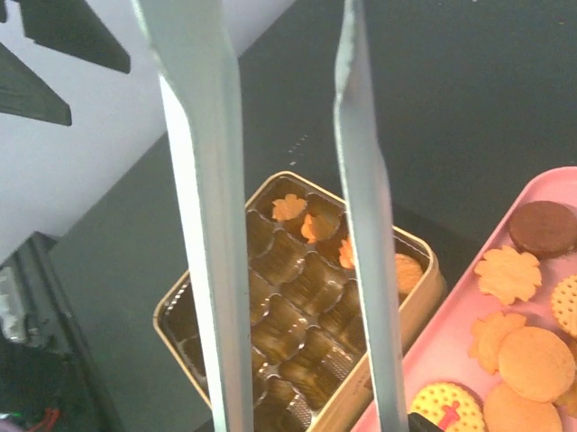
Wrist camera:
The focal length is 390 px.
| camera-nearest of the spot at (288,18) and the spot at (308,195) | The spot at (308,195) |
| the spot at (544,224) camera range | 27 cm |
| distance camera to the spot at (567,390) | 22 cm |
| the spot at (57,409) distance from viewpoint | 40 cm |
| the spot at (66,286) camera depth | 53 cm |
